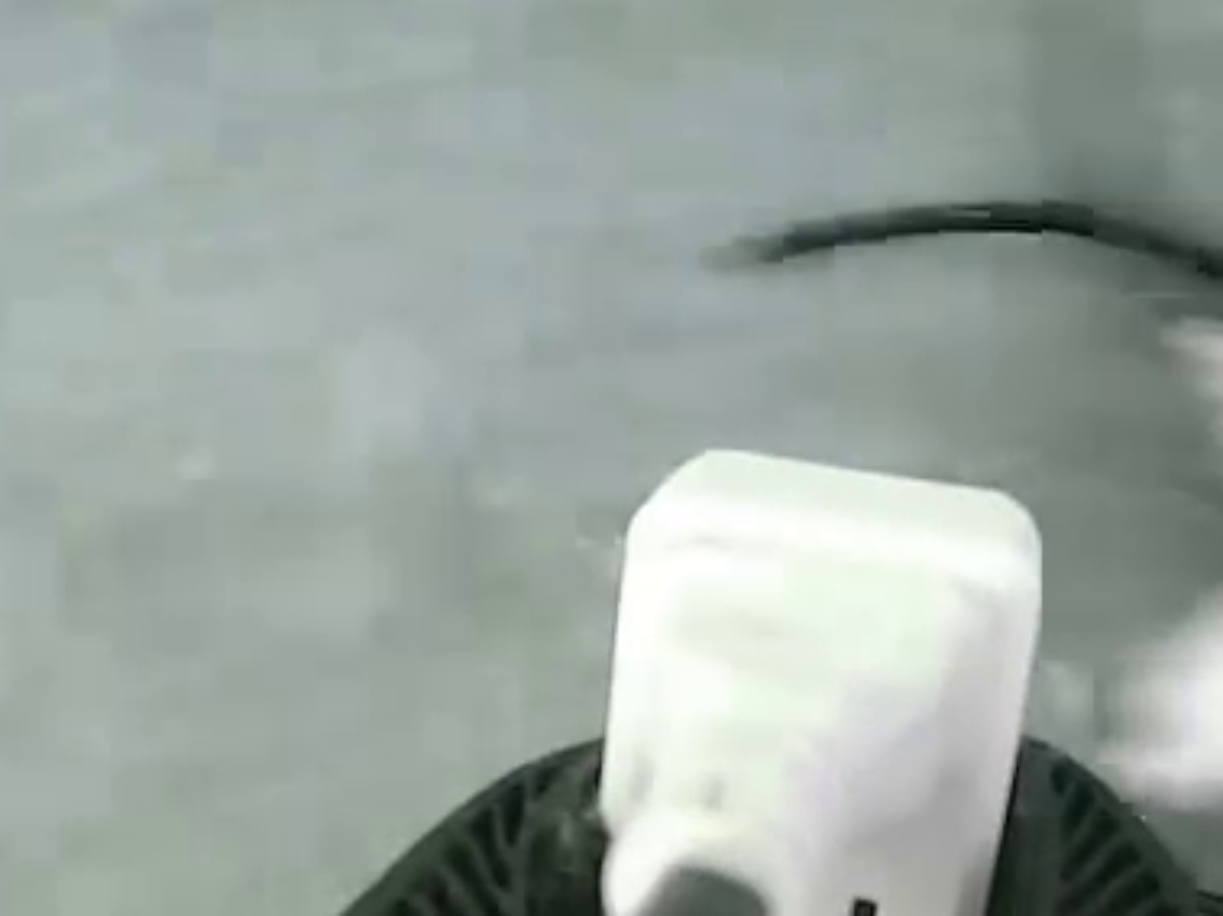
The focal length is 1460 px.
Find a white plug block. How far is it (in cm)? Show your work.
Location: (823, 655)
Edge pixels: (603, 780), (996, 840)
Span in the image = sqrt((996 - 603)^2 + (840 - 780)^2) = 398 px
True span ≈ 3.2 cm
Distance = focal length * true span / span in the image = 1460 * 3.2 / 398 = 11.7 cm
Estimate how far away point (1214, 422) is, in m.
0.229
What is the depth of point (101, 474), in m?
0.221
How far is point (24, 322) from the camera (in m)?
0.222
